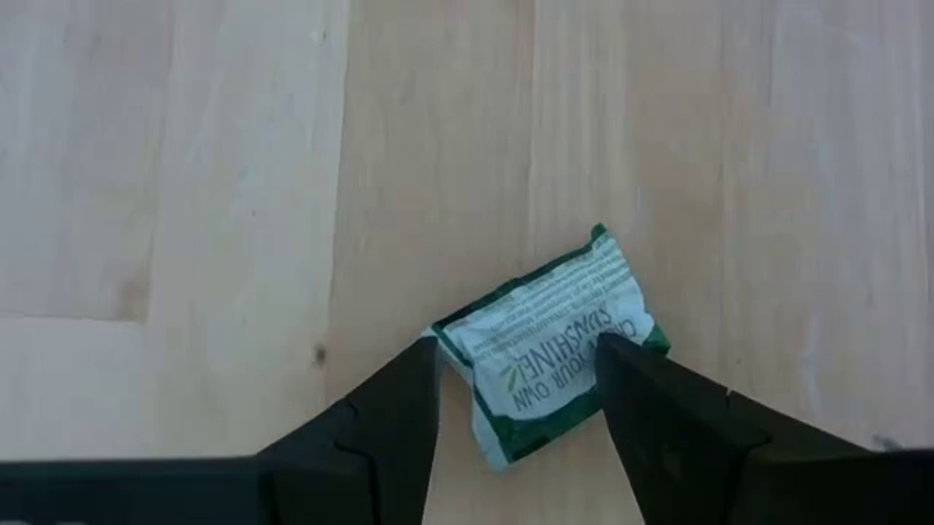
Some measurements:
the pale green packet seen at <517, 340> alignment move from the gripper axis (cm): 0.1 right, 0.2 up
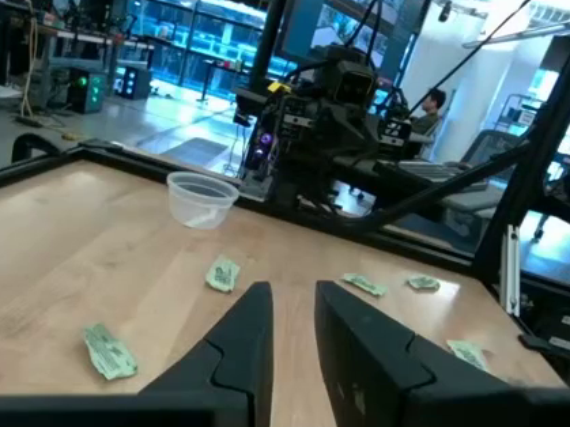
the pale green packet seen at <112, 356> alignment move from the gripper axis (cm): 11.9 left, 16.4 down
